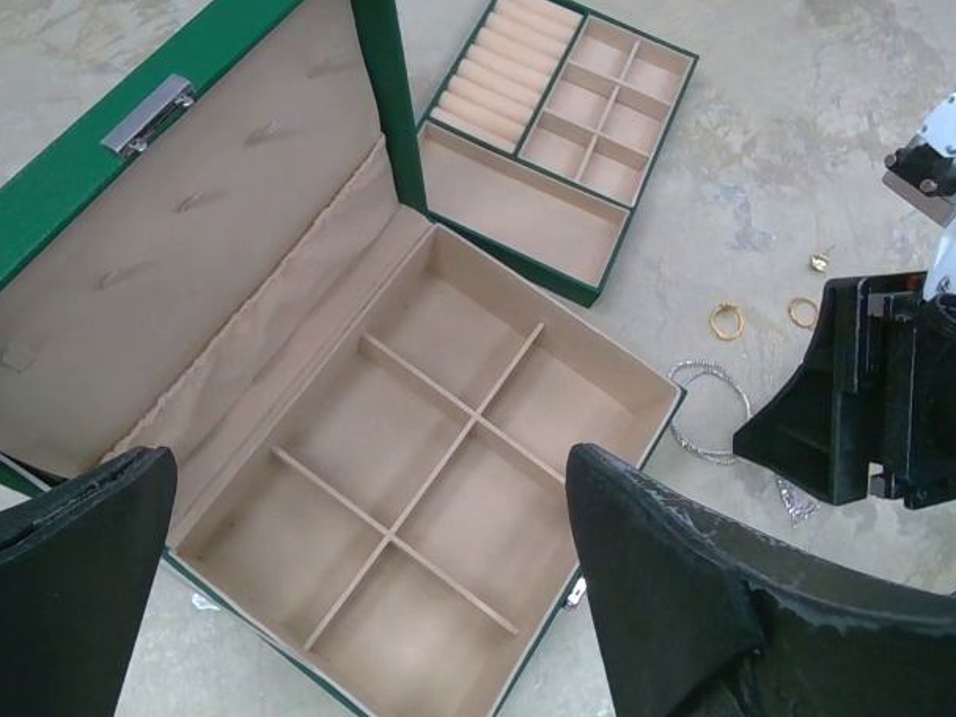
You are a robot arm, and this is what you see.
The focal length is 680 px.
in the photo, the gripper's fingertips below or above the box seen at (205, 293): Below.
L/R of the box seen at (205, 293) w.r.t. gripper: Left.
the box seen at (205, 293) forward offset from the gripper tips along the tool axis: 4.9 inches.
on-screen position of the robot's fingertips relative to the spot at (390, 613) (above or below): Above.
